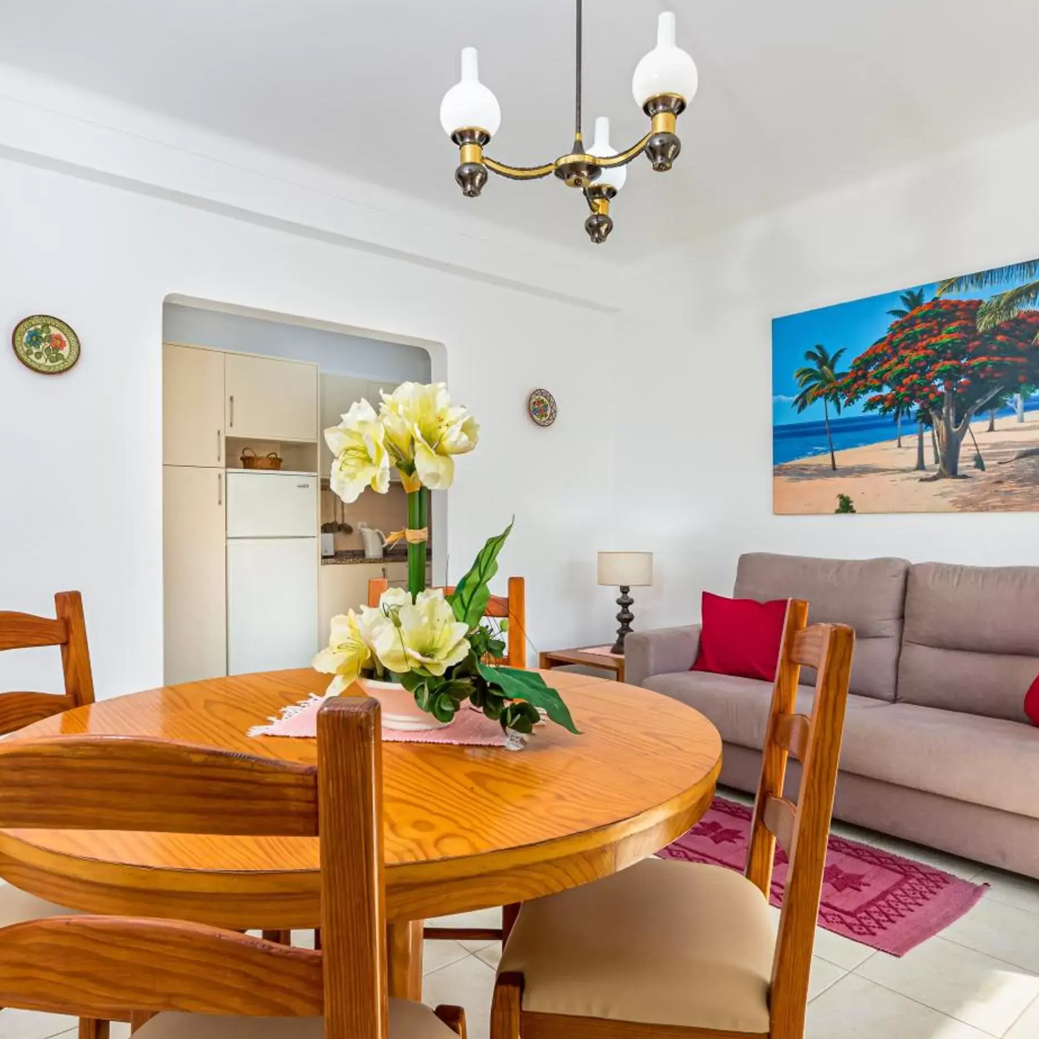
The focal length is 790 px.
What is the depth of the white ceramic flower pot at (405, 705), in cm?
130.9
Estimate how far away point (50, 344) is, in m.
2.963
